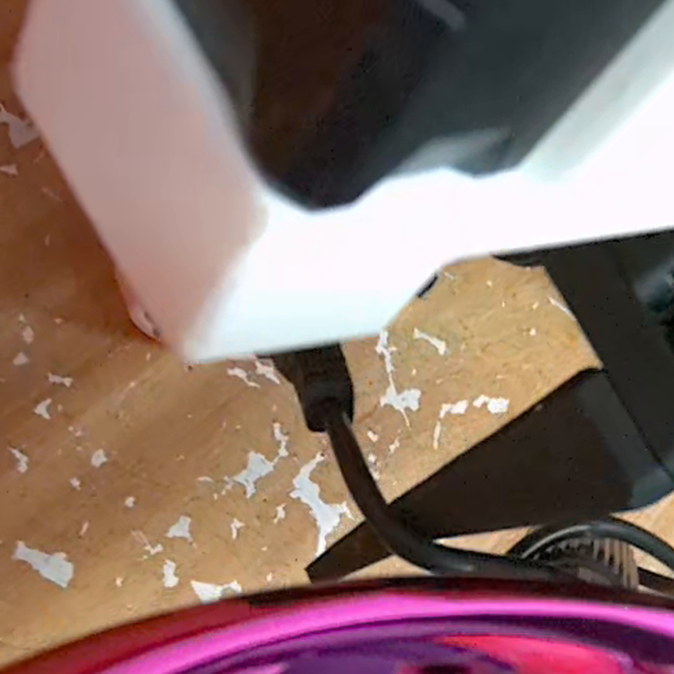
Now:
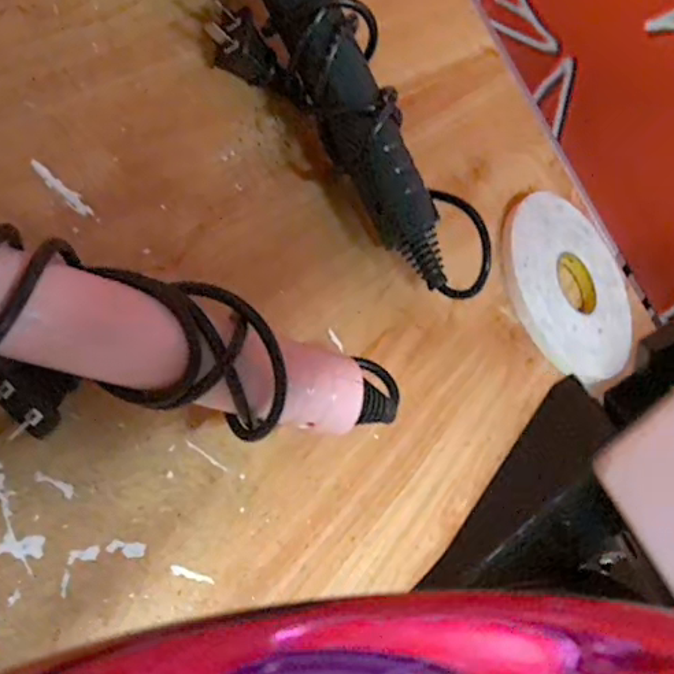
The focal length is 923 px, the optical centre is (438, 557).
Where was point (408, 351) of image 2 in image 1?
out of view
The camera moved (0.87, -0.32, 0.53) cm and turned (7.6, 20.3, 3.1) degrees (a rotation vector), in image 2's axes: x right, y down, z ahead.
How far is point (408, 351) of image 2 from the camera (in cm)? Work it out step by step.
In image 1: out of view, so can't triangulate
Estimated depth: about 50.5 cm
